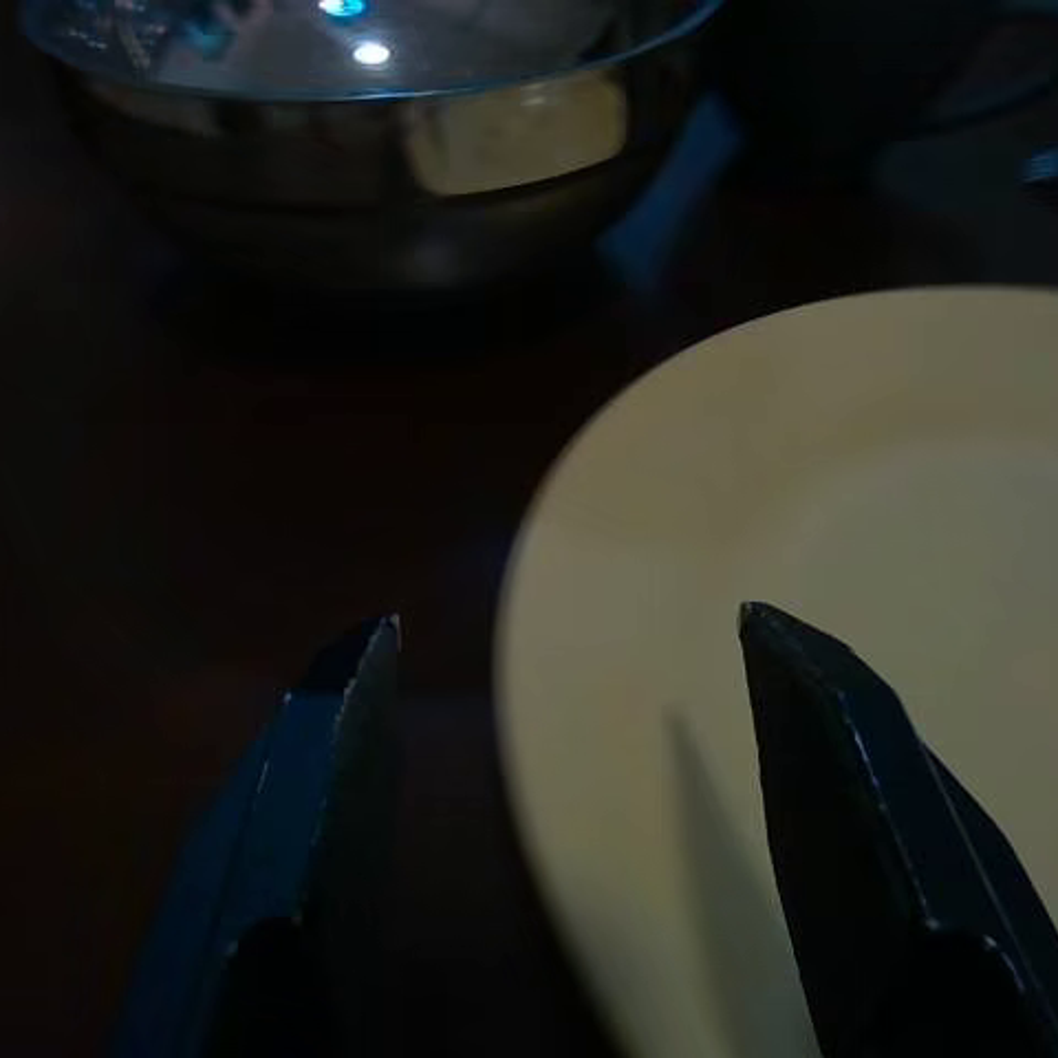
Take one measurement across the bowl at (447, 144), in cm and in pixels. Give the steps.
Physical span: about 13.8 cm
Edge pixels: (89, 144), (668, 144)
Span in the image = 668 - 89 = 579 px
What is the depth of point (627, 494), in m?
0.17
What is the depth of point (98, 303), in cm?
26.1
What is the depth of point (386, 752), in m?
0.10
